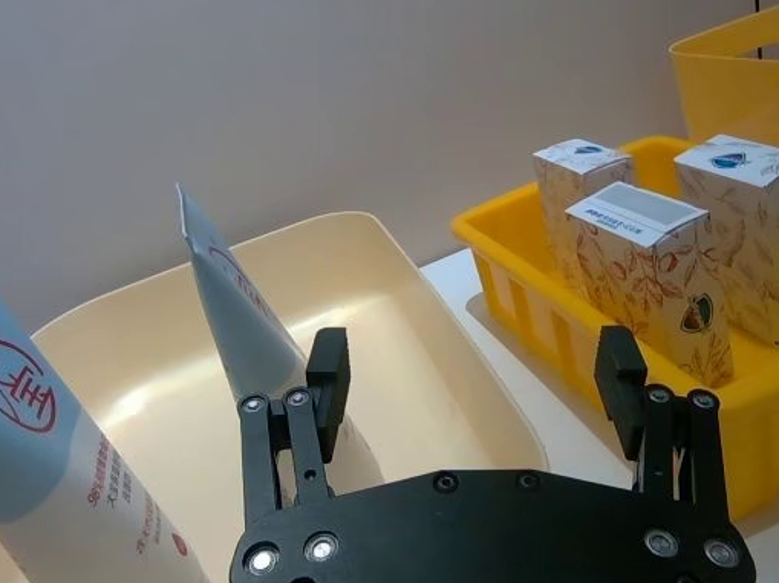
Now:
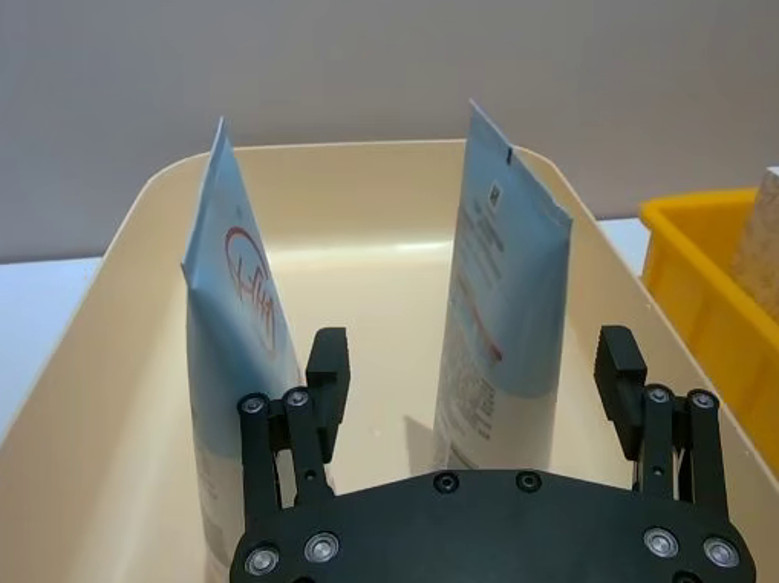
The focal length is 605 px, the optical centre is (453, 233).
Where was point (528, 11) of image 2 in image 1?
[311, 98]
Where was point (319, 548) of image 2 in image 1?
on the gripper
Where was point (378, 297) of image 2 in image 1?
hidden
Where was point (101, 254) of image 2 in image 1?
hidden
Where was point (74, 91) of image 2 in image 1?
out of view
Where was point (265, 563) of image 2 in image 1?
on the gripper
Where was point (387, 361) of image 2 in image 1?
hidden
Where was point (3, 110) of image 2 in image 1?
out of view
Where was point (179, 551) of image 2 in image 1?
out of view
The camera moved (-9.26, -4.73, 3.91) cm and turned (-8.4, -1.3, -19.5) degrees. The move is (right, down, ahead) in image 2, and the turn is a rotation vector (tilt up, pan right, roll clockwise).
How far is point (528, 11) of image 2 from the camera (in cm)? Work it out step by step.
In image 1: (311, 98)
Lens distortion: small
Without the rotation = (311, 98) rotated by (8.4, 1.3, 19.5) degrees = (389, -37)
Shift in x = 389 − 528 = -139 px
Pixels from centre = 389 − 453 = -64 px
Depth = (focal length × move right − pixels from centre × move ahead) / shift = (605 × (-9.26) − (-64) × 3.91) / (-139) = (-5602.3 − (-250.24)) / (-139) = -5352.06 / (-139) = 38.5 cm
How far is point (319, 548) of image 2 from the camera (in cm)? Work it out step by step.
In image 1: it moves with the camera, so can't triangulate
Depth by eye ≈ 11.0 cm
